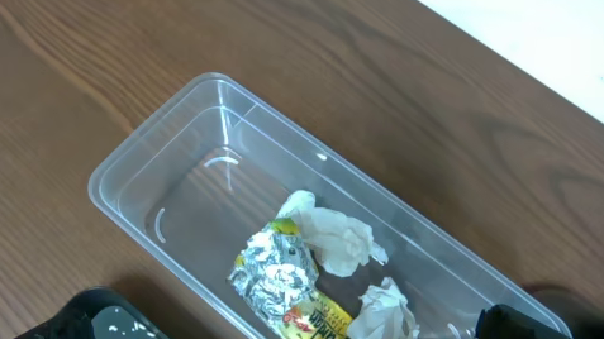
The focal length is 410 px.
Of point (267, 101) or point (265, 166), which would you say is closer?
point (265, 166)

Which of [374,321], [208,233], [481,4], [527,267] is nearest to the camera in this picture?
[374,321]

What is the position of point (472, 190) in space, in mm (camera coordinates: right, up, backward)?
(169, -21, -414)

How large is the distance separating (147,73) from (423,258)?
1.044 ft

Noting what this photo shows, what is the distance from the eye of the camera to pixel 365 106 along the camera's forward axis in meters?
0.438

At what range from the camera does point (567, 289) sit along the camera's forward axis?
1.262 feet

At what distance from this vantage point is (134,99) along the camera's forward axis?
1.327 feet

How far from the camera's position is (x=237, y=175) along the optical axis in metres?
0.386

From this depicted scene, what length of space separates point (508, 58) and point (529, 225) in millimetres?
204

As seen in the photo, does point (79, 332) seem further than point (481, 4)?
No

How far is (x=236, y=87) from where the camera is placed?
31.0cm

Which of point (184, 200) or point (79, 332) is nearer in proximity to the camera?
point (79, 332)

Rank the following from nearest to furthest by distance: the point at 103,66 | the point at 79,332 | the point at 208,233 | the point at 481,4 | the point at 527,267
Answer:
the point at 79,332
the point at 208,233
the point at 527,267
the point at 103,66
the point at 481,4

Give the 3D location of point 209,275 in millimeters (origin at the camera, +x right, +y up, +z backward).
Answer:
(-79, -90, -345)

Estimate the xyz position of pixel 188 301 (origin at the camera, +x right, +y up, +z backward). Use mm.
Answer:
(-95, -110, -333)

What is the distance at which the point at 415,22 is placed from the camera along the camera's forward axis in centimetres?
49.8

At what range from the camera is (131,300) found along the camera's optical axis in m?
0.327

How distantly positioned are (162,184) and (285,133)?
121 mm

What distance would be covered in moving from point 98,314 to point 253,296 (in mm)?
124

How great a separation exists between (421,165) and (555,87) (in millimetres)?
200

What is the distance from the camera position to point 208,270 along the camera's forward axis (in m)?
0.347

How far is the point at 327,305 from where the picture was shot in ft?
1.105

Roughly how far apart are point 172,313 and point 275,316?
0.280 ft
